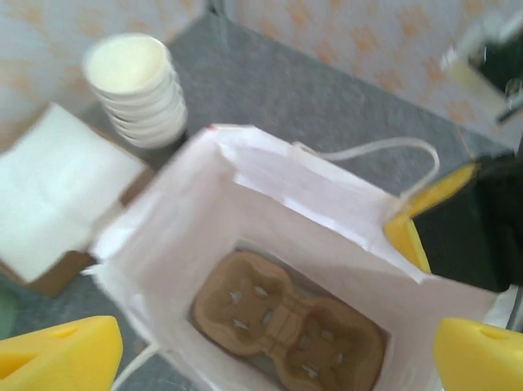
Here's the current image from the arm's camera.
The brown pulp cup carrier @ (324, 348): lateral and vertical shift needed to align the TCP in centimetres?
Right by 5.4 centimetres and down by 23.2 centimetres

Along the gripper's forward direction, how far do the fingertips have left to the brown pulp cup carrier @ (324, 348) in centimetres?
20.1 centimetres

